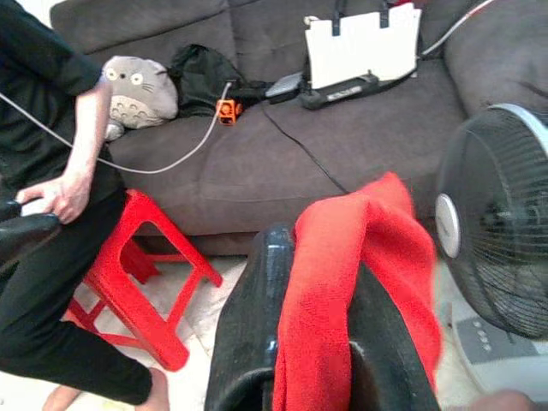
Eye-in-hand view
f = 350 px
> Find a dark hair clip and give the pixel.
There isn't a dark hair clip in this view.
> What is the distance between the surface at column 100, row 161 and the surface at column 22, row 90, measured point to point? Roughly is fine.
They're about 0.20 m apart.
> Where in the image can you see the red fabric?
column 343, row 283
